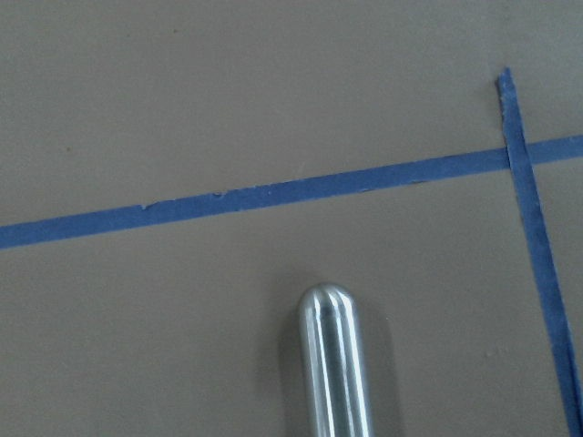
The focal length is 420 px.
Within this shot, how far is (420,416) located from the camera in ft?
0.581

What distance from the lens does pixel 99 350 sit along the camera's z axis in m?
0.177

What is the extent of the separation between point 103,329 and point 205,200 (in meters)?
0.069

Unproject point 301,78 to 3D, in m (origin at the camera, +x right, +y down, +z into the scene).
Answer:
(0.004, -0.065, 0.192)

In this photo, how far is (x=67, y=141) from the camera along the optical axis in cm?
18.6

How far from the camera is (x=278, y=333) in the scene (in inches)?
7.07

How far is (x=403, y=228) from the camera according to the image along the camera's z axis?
7.32 inches

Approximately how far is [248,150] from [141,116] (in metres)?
0.050

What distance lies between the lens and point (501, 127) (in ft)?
0.630

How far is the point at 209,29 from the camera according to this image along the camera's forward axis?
0.635ft

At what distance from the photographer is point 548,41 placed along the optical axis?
7.75 inches

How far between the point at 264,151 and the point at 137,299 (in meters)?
0.084

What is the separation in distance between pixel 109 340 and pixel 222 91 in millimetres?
118

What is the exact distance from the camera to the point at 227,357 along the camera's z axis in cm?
17.8

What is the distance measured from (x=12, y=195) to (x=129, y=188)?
5.1 cm

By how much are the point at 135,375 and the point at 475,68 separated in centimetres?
20.2

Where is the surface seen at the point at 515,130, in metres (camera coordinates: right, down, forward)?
(0.101, -0.041, 0.192)

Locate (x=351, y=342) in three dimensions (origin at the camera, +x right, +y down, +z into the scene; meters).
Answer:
(0.024, 0.050, 0.172)
